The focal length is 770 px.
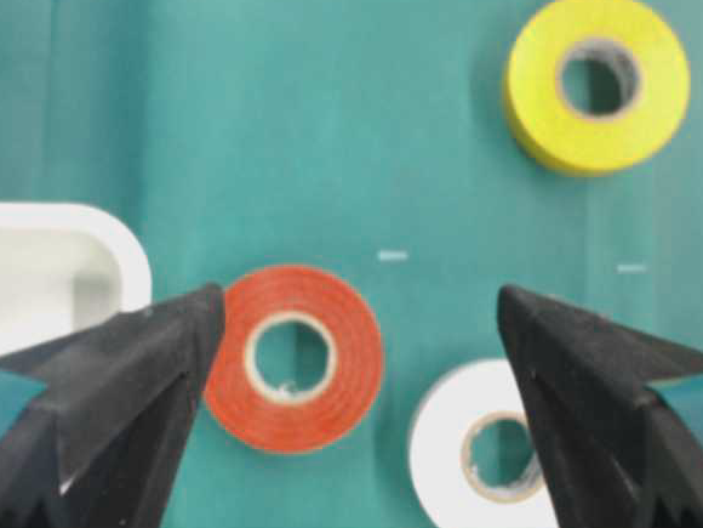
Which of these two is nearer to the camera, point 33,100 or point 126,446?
point 126,446

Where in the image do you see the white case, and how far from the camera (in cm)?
(47, 274), 33.2 cm

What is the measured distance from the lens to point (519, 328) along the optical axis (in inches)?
5.87

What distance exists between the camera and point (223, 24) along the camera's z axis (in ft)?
1.122

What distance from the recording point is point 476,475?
0.316 metres

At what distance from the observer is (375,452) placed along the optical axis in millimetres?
325

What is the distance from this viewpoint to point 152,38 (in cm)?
34.1

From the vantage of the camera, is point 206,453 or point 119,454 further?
point 206,453

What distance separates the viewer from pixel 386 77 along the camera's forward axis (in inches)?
13.43

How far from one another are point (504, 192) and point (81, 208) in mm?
177

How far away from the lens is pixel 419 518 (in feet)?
1.061

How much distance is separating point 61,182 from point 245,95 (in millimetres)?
89

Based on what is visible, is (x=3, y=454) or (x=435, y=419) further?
(x=435, y=419)

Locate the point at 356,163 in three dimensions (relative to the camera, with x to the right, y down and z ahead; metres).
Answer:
(0.002, -0.044, 0.337)

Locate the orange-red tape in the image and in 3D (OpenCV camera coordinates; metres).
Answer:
(292,357), at (-0.025, 0.040, 0.327)

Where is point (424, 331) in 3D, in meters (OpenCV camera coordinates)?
(0.031, 0.029, 0.331)

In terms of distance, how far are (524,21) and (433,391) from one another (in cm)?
16.9

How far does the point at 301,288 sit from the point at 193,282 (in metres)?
0.050

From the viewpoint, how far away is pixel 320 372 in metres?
0.326
